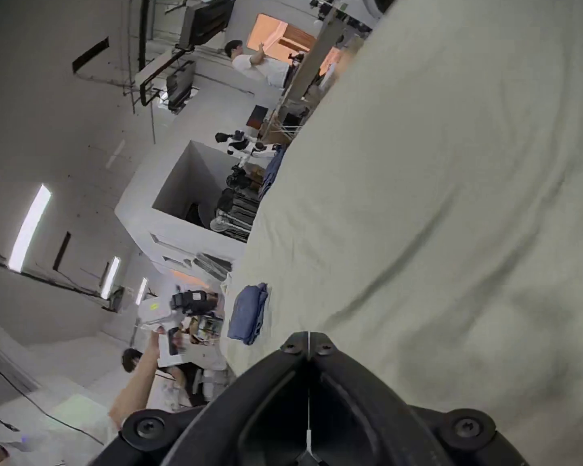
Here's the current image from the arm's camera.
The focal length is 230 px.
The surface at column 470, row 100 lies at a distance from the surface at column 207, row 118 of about 614.0 cm.
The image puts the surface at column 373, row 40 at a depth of 54.8 cm.
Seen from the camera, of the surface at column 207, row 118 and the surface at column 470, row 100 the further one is the surface at column 207, row 118.
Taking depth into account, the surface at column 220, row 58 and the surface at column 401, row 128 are 680.9 cm apart.
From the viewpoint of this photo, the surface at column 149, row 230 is 416.1 cm away.
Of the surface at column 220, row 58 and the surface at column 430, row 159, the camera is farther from the surface at column 220, row 58.
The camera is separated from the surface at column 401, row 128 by 26.4 cm.
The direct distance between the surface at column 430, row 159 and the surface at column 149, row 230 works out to 500.9 cm.
